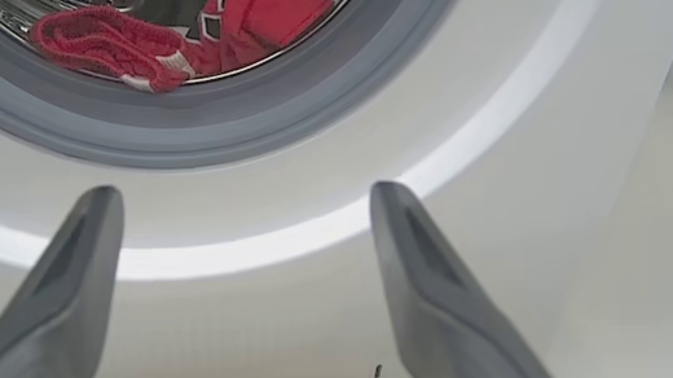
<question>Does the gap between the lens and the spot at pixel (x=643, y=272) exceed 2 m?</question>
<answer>No</answer>
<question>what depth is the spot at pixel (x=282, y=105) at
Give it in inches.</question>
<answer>13 in</answer>
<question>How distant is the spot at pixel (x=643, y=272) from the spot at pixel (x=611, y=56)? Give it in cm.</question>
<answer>56 cm</answer>
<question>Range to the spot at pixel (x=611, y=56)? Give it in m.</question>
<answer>0.36 m</answer>
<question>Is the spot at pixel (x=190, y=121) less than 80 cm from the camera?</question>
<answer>Yes</answer>
